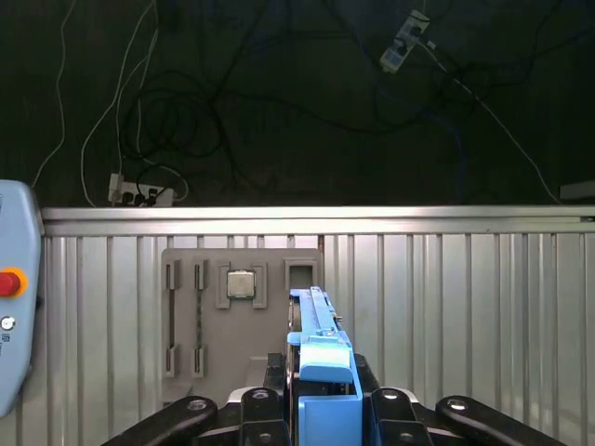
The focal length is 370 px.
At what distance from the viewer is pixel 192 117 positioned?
1.322 metres

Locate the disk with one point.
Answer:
(294, 318)

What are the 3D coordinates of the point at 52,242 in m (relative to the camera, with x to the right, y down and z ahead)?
(-0.325, 0.019, 0.482)

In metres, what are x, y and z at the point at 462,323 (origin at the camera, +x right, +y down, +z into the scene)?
(0.224, 0.130, 0.496)

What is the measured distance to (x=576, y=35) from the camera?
1.354 meters

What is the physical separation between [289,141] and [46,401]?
1051 millimetres

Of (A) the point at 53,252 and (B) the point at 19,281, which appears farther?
(A) the point at 53,252

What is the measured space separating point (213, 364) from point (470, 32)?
1.452 metres

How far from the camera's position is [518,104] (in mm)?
1351

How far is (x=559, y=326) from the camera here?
501 millimetres

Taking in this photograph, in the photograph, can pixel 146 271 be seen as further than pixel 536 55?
No

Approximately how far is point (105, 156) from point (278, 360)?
1396 millimetres

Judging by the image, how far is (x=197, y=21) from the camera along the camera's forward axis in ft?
4.327

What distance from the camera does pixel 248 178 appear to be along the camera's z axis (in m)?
1.324

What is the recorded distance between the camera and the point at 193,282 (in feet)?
1.535

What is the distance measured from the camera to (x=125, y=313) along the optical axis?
0.484 meters

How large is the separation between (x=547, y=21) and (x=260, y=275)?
1549 mm

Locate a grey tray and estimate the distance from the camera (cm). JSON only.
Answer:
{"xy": [187, 317], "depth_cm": 47.3}

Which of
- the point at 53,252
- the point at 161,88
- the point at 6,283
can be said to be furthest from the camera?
the point at 161,88
